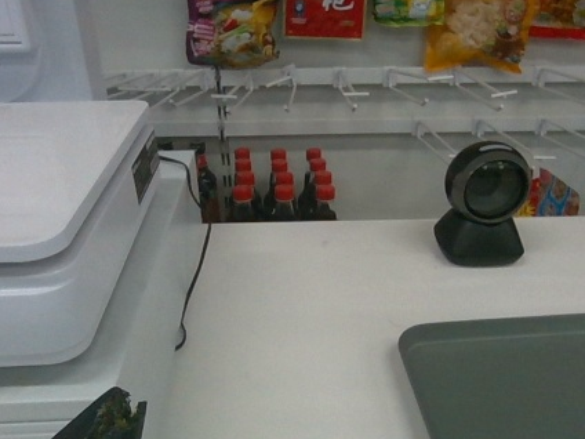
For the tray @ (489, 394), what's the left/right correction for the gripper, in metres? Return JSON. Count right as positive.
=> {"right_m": 0.134}
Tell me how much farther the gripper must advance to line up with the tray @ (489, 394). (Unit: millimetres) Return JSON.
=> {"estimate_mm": 262}
